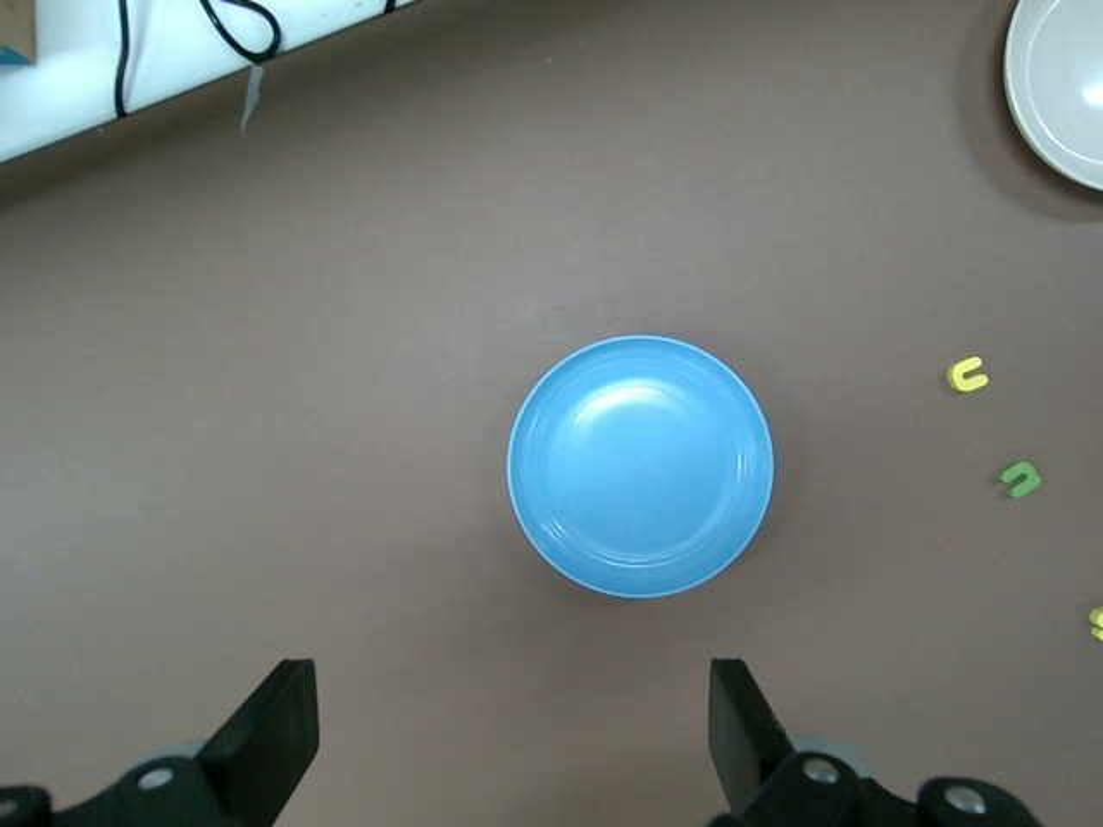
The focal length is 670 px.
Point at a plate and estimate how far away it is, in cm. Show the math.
Pixel: (641, 448)
Opposite edges: (507, 466), (772, 466)
Span in pixels = 772 - 507 = 265 px
Actual span ≈ 19.8 cm
Depth = focal length * actual span / span in pixels = 670 * 19.8 / 265 = 50.1 cm
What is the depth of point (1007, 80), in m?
0.484
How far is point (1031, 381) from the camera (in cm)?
50.7
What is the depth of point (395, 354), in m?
0.530
